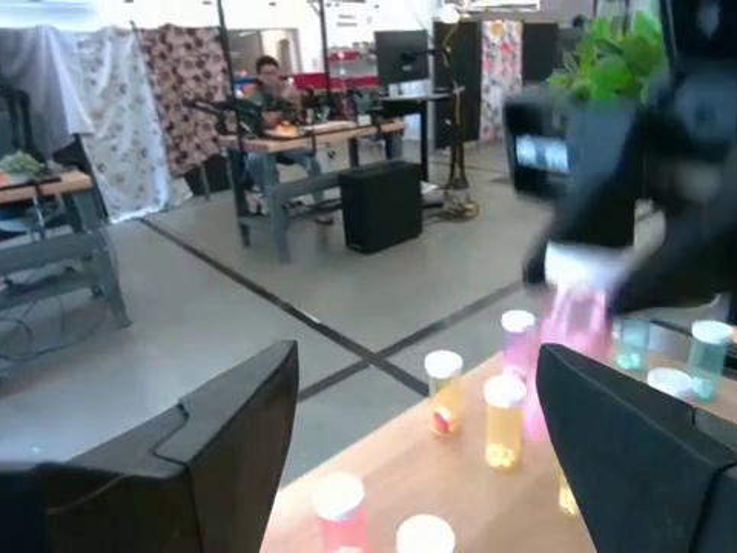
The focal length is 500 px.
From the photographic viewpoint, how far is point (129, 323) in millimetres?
2871

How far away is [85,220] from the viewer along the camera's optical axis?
107.21 inches

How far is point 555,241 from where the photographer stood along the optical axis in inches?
6.27

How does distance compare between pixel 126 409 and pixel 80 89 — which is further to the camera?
pixel 80 89

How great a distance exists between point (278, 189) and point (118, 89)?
2.354 m

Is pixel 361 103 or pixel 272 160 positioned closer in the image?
pixel 272 160

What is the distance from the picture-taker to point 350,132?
3.694m

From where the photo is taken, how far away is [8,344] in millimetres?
2702

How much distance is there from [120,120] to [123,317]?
2.727 m

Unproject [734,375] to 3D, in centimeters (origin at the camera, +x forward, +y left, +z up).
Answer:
(62.9, -47.9, -12.9)

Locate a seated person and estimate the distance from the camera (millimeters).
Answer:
(267,92), 3880 millimeters

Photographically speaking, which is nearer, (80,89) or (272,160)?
(272,160)

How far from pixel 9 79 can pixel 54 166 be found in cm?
202.2

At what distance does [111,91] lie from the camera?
15.245 feet

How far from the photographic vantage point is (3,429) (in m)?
2.049

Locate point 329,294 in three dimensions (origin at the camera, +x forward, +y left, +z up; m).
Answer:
(3.046, 0.236, -0.108)

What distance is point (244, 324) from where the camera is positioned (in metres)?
2.755

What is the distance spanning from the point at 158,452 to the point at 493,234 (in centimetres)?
392.6
